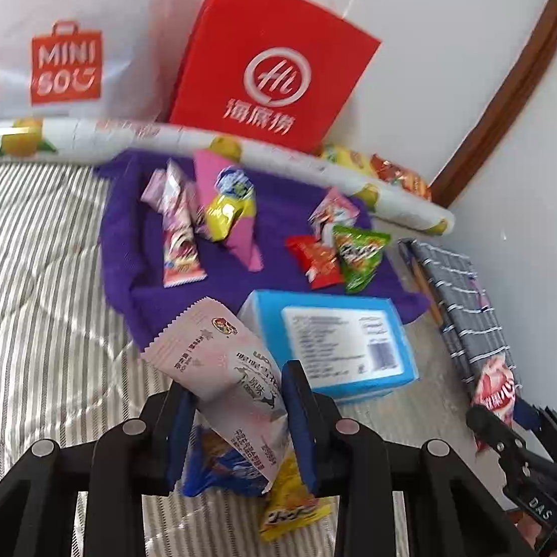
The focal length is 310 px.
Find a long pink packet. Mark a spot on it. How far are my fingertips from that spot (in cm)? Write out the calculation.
Where the fingertips would meet: pixel (238, 370), depth ≈ 13.1 cm
Long pink packet: pixel (207, 350), depth ≈ 9.6 cm
Forward = object depth − fingertip depth = 9.6 − 13.1 = -3.5 cm
Right of the fingertips ≈ -1.0 cm
Down from the fingertips ≈ -1.6 cm
Straight-line distance = √(forward² + right² + down²) = √((-3.5)² + (-1.0)² + (-1.6)²) = 4.0 cm
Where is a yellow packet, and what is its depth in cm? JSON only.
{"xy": [290, 509], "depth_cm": 16.6}
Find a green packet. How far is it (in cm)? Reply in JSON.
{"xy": [360, 248], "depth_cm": 33.7}
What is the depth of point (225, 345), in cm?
10.0
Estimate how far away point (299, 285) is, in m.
0.328
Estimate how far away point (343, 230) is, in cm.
34.9
